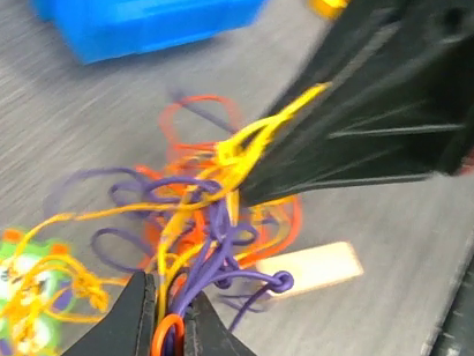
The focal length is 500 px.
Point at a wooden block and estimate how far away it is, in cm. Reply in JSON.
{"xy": [323, 266], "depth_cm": 32.2}
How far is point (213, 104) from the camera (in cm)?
37.2
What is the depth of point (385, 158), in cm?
18.8
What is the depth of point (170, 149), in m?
0.340
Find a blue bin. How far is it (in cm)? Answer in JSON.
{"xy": [129, 6], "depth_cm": 30.5}
